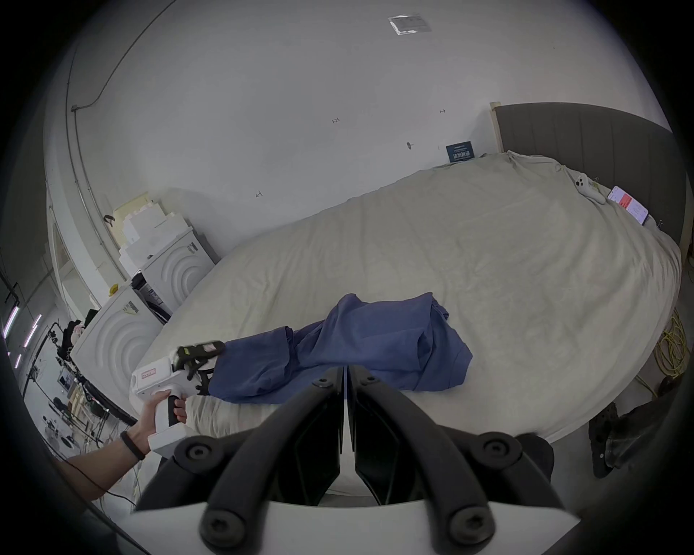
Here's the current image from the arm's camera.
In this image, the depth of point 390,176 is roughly 44 inches.
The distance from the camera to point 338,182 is 45 inches.
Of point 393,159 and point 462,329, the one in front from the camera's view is point 462,329.
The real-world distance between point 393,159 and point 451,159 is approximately 14 inches.
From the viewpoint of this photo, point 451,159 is 40 inches away.
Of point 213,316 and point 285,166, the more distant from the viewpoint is point 285,166.
